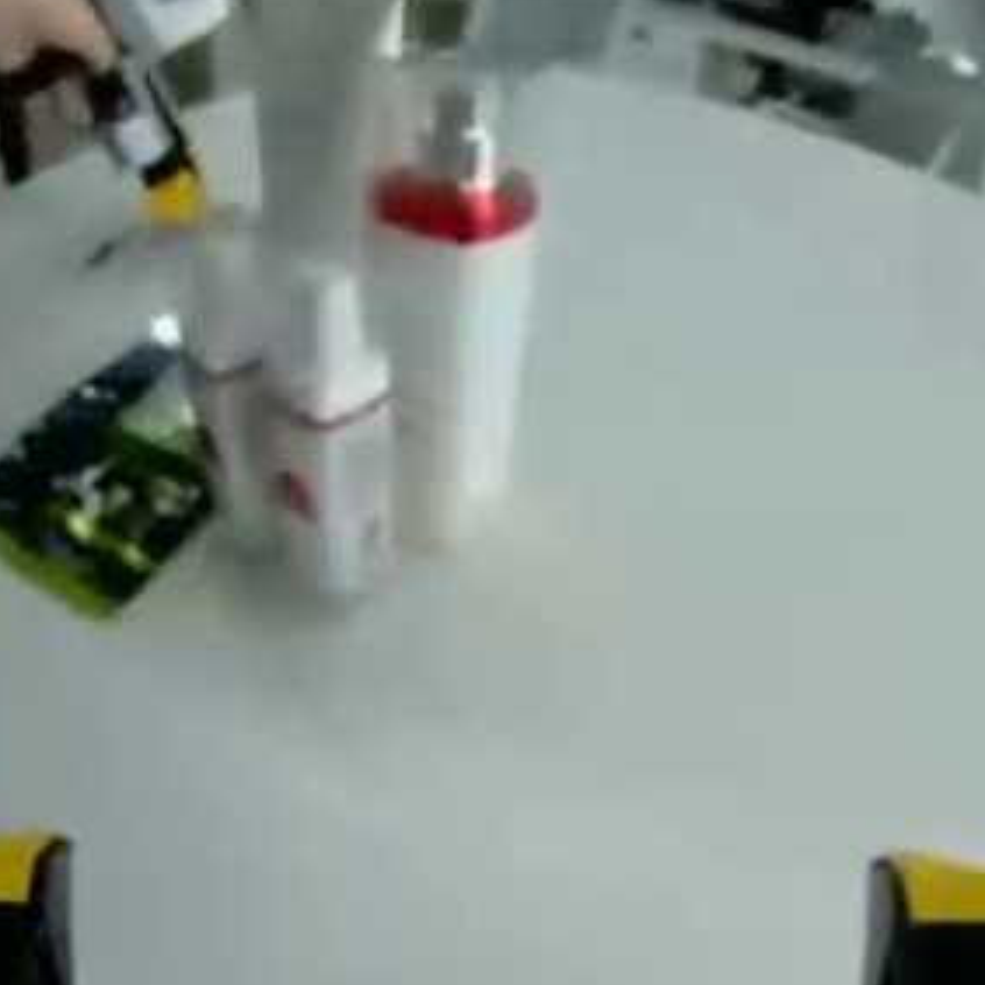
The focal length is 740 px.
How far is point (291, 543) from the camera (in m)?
0.228
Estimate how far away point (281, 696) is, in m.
0.220
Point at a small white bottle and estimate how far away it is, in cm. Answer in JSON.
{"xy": [326, 375], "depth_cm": 18.2}
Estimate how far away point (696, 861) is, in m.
0.186
